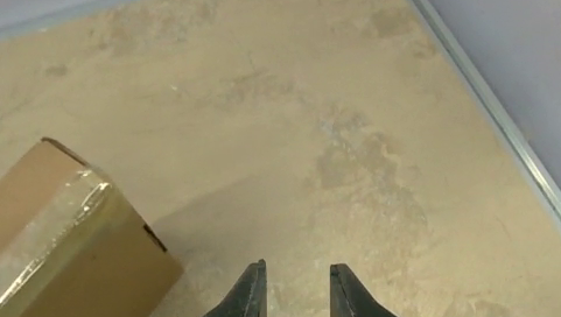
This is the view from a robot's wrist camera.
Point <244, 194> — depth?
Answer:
48.8 cm.
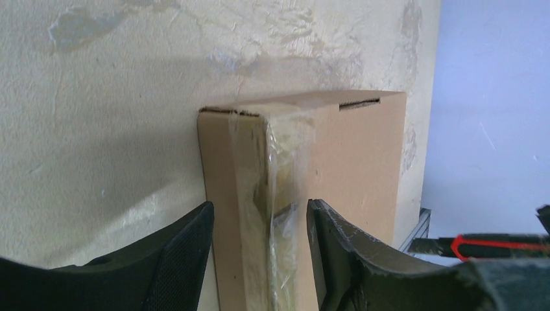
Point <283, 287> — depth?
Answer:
15.5 cm.
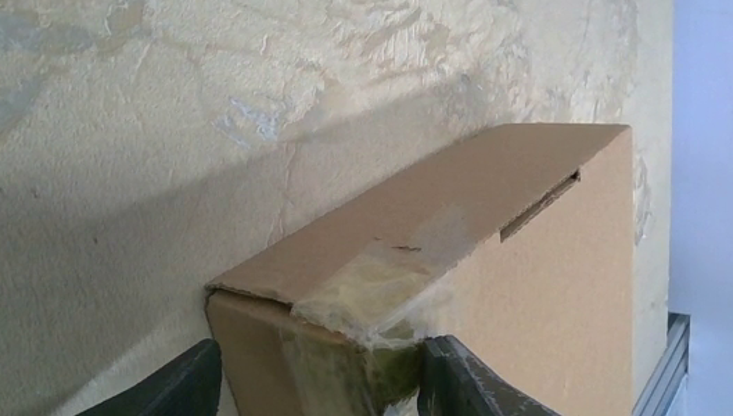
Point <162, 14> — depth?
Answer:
15.4 cm.
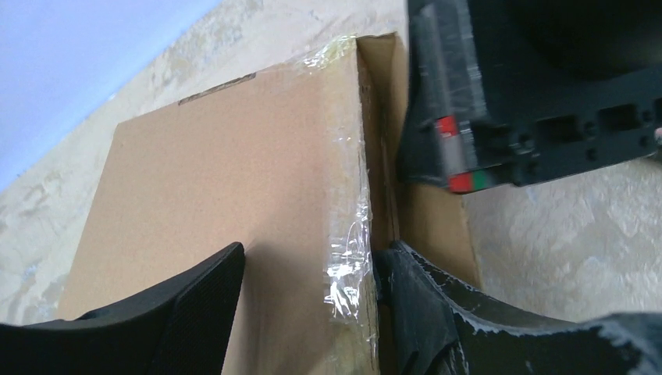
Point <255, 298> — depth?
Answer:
14.0 cm.
